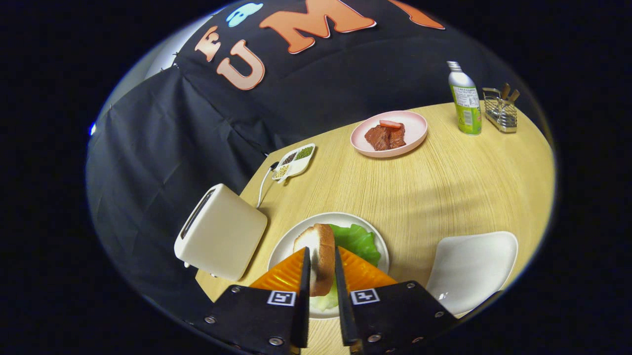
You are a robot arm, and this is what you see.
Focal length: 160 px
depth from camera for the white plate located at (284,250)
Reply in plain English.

In this image, the depth of the white plate located at (284,250) is roughly 272 millimetres.

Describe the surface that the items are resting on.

A light wood-grain table

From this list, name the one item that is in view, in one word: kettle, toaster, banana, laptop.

Toaster

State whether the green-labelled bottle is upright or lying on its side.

Upright

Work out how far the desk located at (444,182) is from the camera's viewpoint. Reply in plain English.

From the lens, the desk located at (444,182) is about 214 millimetres away.

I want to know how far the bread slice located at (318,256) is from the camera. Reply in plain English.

In this image, the depth of the bread slice located at (318,256) is roughly 128 millimetres.

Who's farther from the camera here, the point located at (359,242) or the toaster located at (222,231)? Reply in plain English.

Between the point located at (359,242) and the toaster located at (222,231), the more distant from the lens is the toaster.

